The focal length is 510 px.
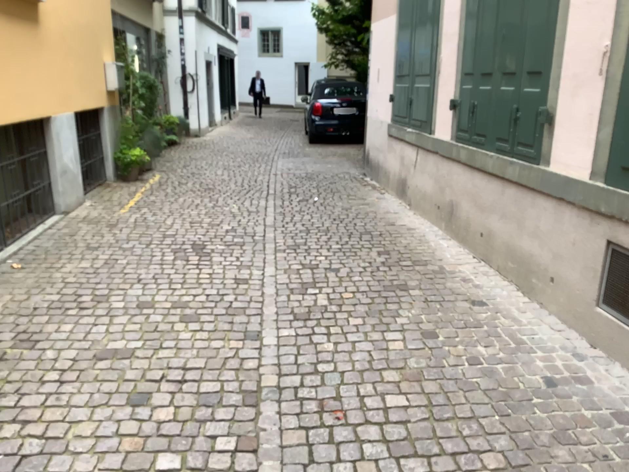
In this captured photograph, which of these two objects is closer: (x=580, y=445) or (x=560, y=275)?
(x=580, y=445)

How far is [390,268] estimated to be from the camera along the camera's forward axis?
4.07m

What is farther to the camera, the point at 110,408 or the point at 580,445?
the point at 110,408

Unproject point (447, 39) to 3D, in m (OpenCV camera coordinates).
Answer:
(1.32, -1.88, 4.93)

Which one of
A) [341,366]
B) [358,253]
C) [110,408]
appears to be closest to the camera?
[110,408]

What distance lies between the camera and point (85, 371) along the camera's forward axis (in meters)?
2.61

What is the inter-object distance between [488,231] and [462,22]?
6.13 ft

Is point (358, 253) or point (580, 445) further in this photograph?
point (358, 253)

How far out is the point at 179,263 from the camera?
417cm

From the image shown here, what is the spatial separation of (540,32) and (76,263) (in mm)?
3751

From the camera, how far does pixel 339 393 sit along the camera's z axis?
2.46 meters

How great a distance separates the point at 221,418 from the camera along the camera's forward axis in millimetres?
2287

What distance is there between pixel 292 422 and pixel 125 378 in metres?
0.90

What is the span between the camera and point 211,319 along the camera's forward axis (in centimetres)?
321

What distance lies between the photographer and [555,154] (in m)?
3.13

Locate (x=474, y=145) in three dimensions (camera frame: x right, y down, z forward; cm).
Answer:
(136, -75, 425)

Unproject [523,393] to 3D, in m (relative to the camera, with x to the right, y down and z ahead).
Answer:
(1.01, 0.74, 2.42)

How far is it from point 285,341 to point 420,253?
1888mm

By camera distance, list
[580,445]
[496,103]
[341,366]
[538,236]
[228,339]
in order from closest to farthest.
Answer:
[580,445] < [341,366] < [228,339] < [538,236] < [496,103]

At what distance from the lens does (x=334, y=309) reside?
11.0ft

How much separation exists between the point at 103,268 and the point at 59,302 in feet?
2.32

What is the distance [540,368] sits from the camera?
2613mm

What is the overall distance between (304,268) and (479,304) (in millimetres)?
1372
